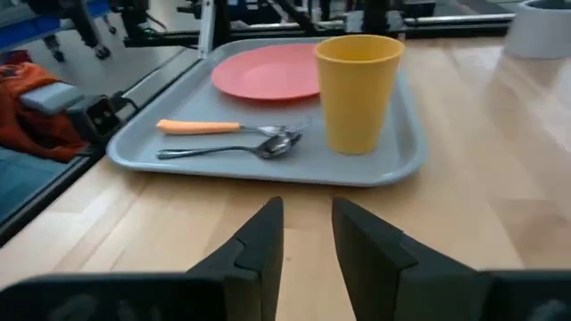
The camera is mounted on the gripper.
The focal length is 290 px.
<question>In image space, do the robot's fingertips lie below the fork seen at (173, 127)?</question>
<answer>yes</answer>
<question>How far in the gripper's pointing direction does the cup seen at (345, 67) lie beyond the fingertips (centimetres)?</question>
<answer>16.4 centimetres</answer>
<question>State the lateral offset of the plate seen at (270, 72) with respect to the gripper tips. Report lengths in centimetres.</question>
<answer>3.9 centimetres to the left</answer>
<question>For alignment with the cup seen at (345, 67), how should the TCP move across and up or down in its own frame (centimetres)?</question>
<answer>4.0 centimetres to the right; 4.4 centimetres up</answer>
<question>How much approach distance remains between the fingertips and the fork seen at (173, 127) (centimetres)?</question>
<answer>26.6 centimetres</answer>
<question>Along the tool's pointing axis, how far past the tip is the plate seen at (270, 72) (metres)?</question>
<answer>0.447 metres</answer>
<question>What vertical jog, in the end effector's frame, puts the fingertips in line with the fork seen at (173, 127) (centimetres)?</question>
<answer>3.4 centimetres down</answer>
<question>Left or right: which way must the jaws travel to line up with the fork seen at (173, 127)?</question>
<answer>left</answer>
